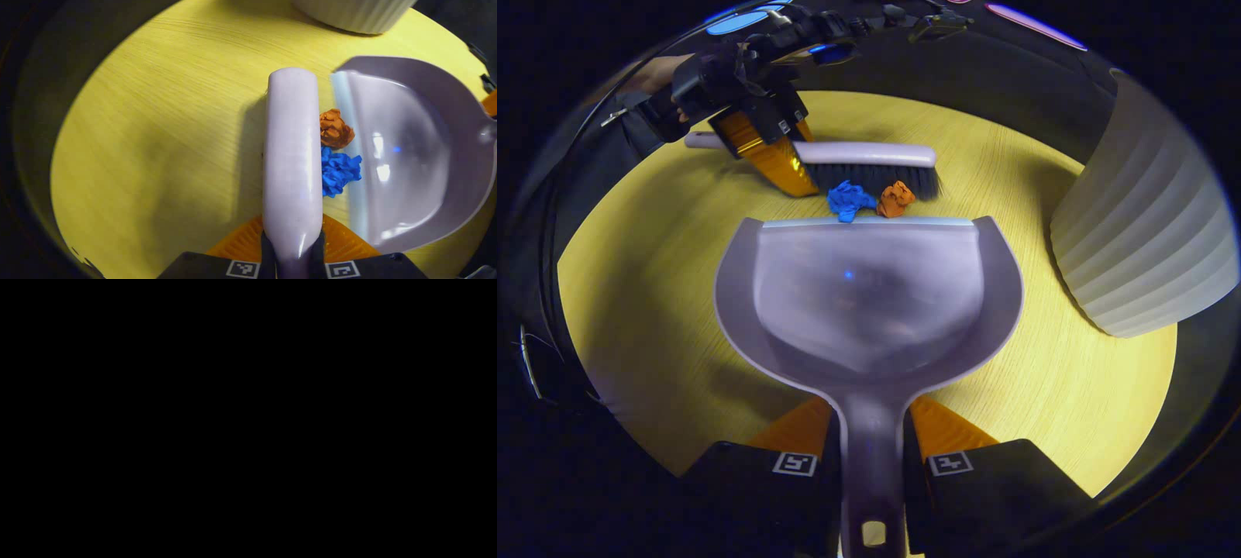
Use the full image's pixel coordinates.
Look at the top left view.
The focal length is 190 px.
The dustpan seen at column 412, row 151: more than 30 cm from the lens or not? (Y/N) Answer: N
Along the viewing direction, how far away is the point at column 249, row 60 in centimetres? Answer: 18.9 cm from the camera.
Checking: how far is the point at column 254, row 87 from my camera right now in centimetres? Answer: That's 17.9 cm.
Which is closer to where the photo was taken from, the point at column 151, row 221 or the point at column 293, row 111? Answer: The point at column 293, row 111 is closest.
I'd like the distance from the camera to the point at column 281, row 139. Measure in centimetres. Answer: Its depth is about 11.6 cm.
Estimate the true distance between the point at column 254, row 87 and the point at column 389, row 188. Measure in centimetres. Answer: Just about 17.9 cm.
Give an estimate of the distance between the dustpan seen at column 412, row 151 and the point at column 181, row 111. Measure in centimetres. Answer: Just about 24.9 cm.
